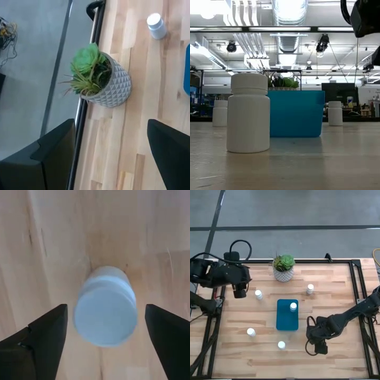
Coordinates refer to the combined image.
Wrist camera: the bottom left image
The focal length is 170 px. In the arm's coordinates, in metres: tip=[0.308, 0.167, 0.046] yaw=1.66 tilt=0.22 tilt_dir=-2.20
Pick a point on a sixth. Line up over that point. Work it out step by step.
Sixth: at (104, 306)
Where the gripper would land: (110, 313)
Error right in the image ≈ -0.002 m
Error up in the image ≈ 0.010 m
Image right, in the arm's axes = (cos(yaw), sin(yaw)) = (cos(1.66), sin(1.66)) = (-0.089, 0.996)
Image up, in the arm's axes = (-sin(yaw), cos(yaw)) = (-0.996, -0.089)
Move = error right × image right + error up × image up = -0.002 × (-0.089, 0.996) + 0.010 × (-0.996, -0.089) = (-0.010, -0.003) m
Target = tip + move = (0.308, 0.167) + (-0.010, -0.003) = (0.298, 0.164) m
Length of the move = √((-0.010)² + (-0.003)²) = 0.010 m
Lined up to begin with (within 0.02 m)? 0.010 < 0.02, so yes
